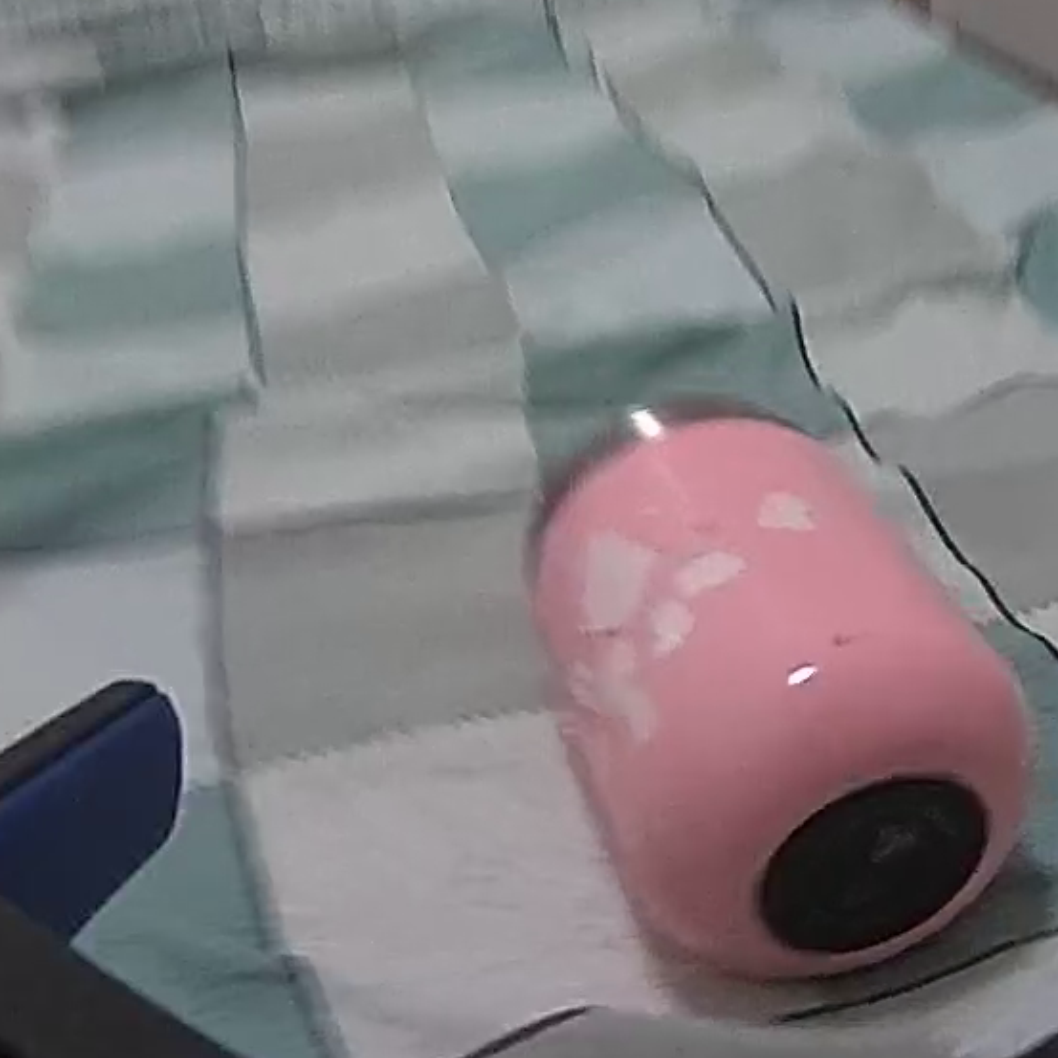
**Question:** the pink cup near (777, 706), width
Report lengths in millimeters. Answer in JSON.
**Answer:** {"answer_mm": 81}

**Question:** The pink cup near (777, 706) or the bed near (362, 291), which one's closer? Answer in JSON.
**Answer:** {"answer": "pink cup"}

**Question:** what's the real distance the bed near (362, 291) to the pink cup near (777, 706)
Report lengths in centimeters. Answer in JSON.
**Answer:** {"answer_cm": 36.9}

